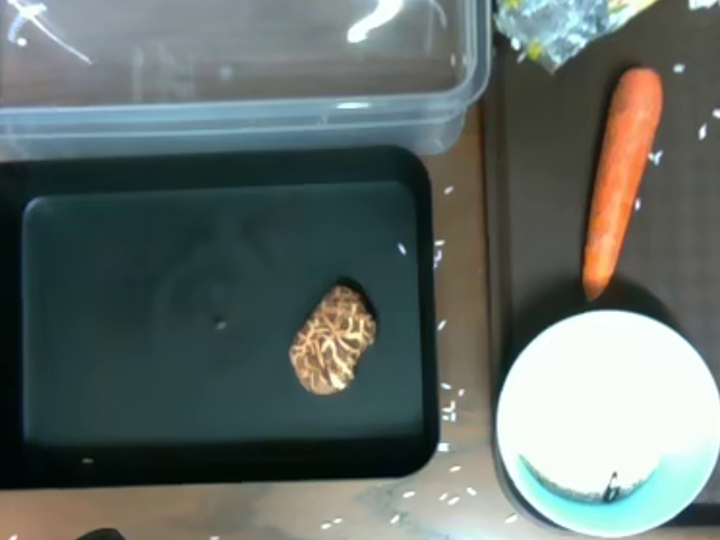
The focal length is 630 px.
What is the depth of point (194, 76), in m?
0.396
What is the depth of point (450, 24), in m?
0.389
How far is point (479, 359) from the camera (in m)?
0.385
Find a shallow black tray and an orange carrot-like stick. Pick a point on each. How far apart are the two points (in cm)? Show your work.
Shallow black tray: at (151, 266), depth: about 39.0 cm
Orange carrot-like stick: at (633, 117), depth: about 36.1 cm
Difference in the image plane: about 30.2 cm
Depth difference = 39.0 - 36.1 = 2.9 cm
Total distance = sqrt(difference in the image plane^2 + depth difference^2) = sqrt(30.2^2 + 2.9^2) = 30.3 cm
